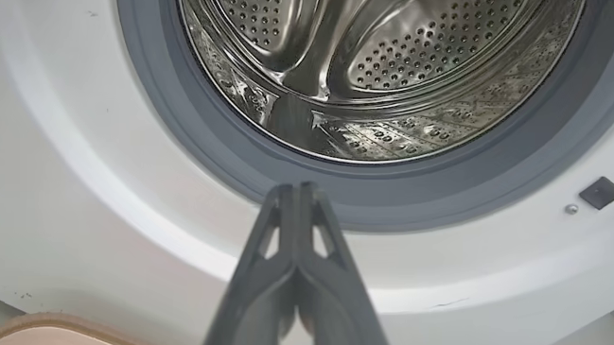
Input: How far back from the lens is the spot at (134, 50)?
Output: It's about 317 millimeters away.
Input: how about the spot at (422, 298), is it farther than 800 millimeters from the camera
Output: no
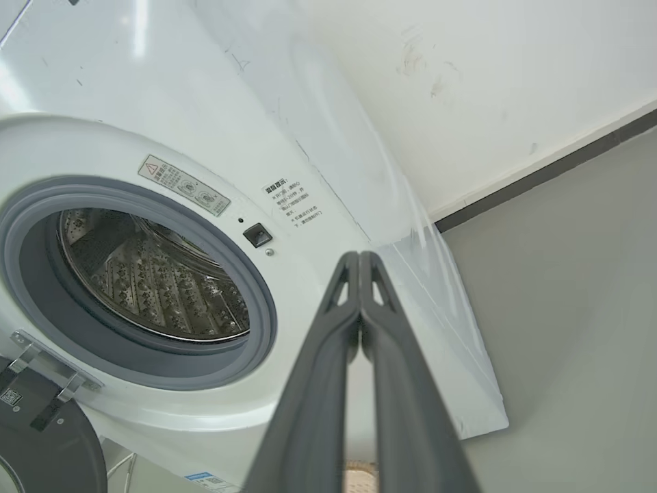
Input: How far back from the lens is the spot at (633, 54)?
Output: It's about 676 millimeters away.
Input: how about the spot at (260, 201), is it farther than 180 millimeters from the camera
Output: yes
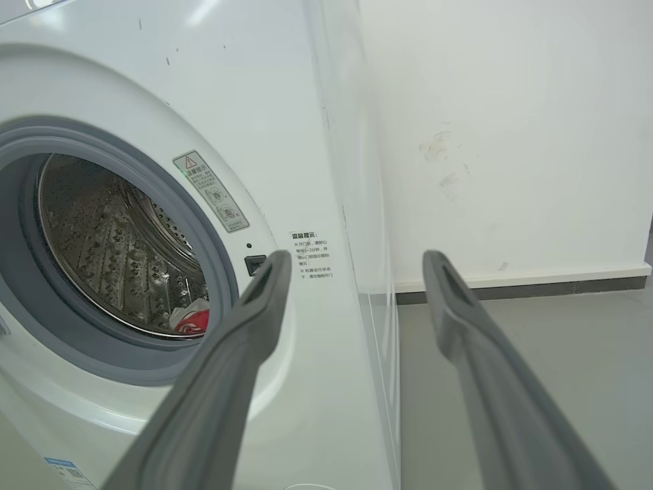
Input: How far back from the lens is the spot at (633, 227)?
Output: It's about 787 millimeters away.
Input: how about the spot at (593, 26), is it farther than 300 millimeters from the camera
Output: yes
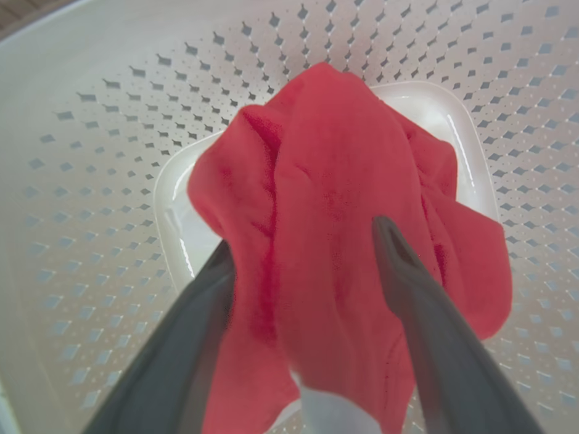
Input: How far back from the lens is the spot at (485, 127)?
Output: It's about 210 millimeters away.
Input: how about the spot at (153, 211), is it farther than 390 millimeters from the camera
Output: no
